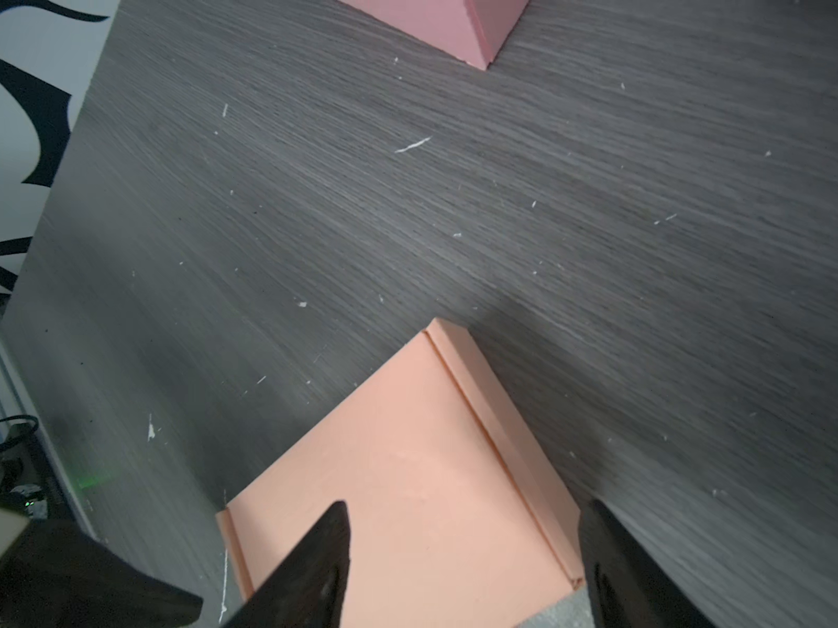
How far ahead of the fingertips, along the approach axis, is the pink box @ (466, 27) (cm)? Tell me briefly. Around 15.0 centimetres to go.
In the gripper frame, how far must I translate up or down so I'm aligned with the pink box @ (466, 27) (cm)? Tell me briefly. A correction of 12.8 centimetres up.
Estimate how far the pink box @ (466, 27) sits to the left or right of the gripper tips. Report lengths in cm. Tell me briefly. From here, 0.2 centimetres right.
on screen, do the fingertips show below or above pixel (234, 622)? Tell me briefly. In the image, the fingertips are above pixel (234, 622).
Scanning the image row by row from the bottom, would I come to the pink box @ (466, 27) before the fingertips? No.
